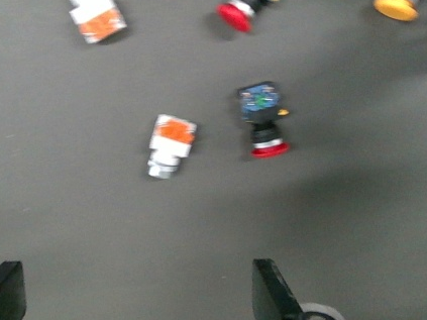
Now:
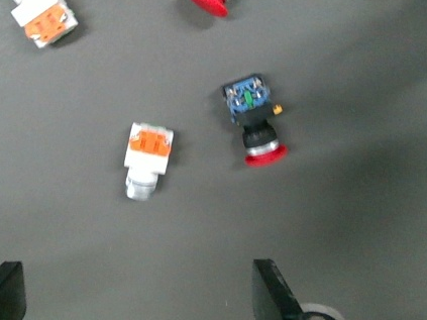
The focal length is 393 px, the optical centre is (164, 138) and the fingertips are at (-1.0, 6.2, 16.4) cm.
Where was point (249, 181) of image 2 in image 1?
[254, 171]
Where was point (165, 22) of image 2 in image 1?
[196, 32]
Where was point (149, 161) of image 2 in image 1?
[173, 146]
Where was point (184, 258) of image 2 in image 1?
[192, 234]
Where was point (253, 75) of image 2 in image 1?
[265, 82]
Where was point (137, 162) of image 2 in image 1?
[163, 146]
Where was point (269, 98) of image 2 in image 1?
[277, 102]
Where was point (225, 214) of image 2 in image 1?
[231, 198]
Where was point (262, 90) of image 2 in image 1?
[273, 95]
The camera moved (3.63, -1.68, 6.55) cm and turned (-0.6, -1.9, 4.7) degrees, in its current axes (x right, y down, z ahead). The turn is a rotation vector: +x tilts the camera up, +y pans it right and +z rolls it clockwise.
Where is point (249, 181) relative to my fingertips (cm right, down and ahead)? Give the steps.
In image 1: (254, 171)
Lens distortion: small
Without the rotation = (254, 171) rotated by (0.6, 1.9, -4.7) degrees = (270, 159)
Shift in y = 159 − 181 = -22 px
Pixels from centre = 159 − 138 = 21 px
Depth = (focal length × move down − pixels from centre × move ahead) ÷ shift = (393 × (-1.68) − 21 × 6.55) ÷ (-22) = (-660.24 − 137.55) ÷ (-22) = -797.79 ÷ (-22) = 36.3 cm
Right of the camera = (x − centre x) × depth ÷ focal length = (249 − 164) × 36.3 ÷ 393 = 7.9 cm
Down from the camera = (y − centre y) × depth ÷ focal length = (181 − 138) × 36.3 ÷ 393 = 4.0 cm
From the fingertips = (right, down, depth) − fingertips = (7.9, 4.0, 36.3) − (-1.0, 6.2, 16.4) = (8.9, -2.2, 19.9) cm
Between the fingers? no
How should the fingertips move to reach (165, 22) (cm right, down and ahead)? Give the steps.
In image 1: (196, 32)
Lens distortion: small
Without the rotation = (196, 32) rotated by (0.6, 1.9, -4.7) degrees = (200, 24)
Shift in x = 200 − 165 = 35 px
Pixels from centre = 200 − 164 = 36 px
Depth = (focal length × move right − pixels from centre × move ahead) ÷ shift = (393 × 3.63 − 36 × 6.55) ÷ 35 = (1426.59 − 235.8) ÷ 35 = 1190.79 ÷ 35 = 34.0 cm
Right of the camera = (x − centre x) × depth ÷ focal length = (165 − 164) × 34.0 ÷ 393 = 0.1 cm
Down from the camera = (y − centre y) × depth ÷ focal length = (22 − 138) × 34.0 ÷ 393 = -10.0 cm
From the fingertips = (right, down, depth) − fingertips = (0.1, -10.0, 34.0) − (-1.0, 6.2, 16.4) = (1.1, -16.2, 17.6) cm
Between the fingers? no
